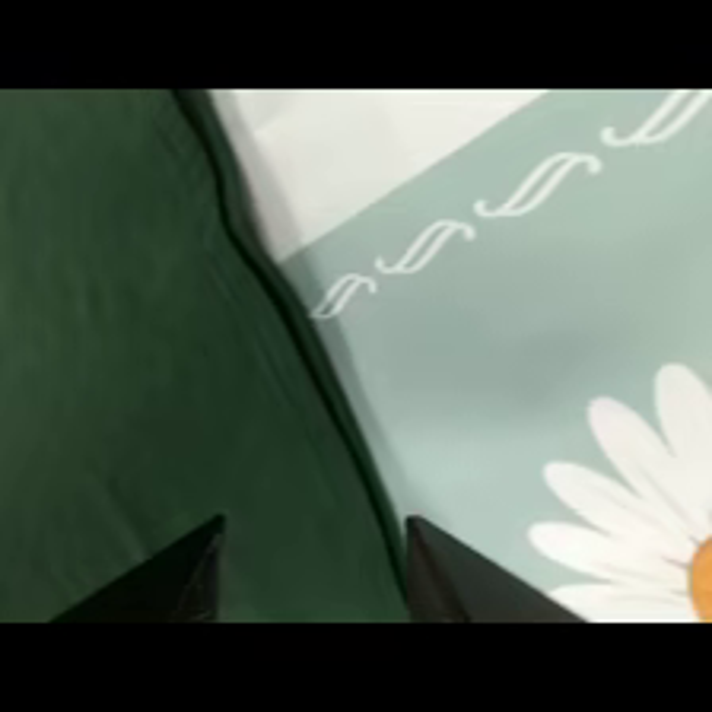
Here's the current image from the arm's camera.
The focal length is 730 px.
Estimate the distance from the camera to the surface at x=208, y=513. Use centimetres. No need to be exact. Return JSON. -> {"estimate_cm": 31}
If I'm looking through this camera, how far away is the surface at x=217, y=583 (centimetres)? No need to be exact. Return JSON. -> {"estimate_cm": 19}
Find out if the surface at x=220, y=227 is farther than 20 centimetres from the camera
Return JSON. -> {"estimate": true}
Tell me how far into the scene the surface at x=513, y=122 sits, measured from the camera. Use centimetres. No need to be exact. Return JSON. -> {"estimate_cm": 19}
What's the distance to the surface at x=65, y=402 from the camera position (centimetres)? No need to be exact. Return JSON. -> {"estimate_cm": 35}
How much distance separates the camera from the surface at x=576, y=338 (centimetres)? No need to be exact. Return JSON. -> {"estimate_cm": 20}
